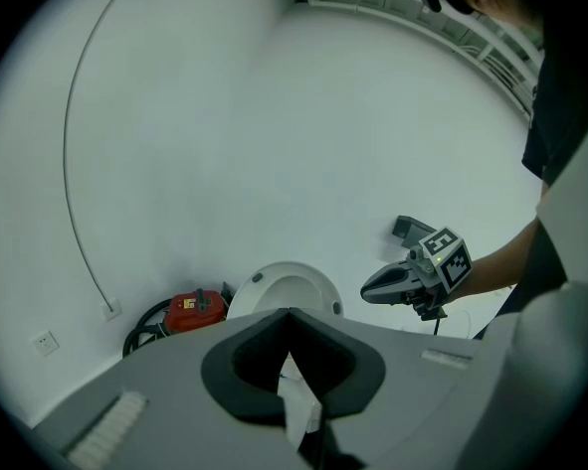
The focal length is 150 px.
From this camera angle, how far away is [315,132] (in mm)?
656

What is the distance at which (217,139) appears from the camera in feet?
2.357

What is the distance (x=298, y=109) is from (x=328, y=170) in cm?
36.8

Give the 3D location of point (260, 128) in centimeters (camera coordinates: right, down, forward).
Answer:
(-18.0, -57.6, 69.9)

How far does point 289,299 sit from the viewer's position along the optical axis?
465mm

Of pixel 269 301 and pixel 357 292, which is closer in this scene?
pixel 269 301

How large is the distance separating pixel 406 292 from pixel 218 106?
1054mm

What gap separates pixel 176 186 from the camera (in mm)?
579

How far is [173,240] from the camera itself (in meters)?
0.666

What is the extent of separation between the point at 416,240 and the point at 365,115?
2.161 ft

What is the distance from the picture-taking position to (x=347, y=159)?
0.656m

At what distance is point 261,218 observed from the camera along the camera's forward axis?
78.0 centimetres

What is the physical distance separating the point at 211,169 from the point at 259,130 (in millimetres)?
357

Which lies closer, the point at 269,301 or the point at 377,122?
the point at 269,301

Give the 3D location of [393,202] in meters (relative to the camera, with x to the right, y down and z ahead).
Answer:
(0.487, -0.161, 0.651)

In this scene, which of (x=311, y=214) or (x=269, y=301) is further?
(x=311, y=214)

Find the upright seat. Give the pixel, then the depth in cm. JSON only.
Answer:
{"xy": [286, 289], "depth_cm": 46.7}

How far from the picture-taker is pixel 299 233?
0.758 metres
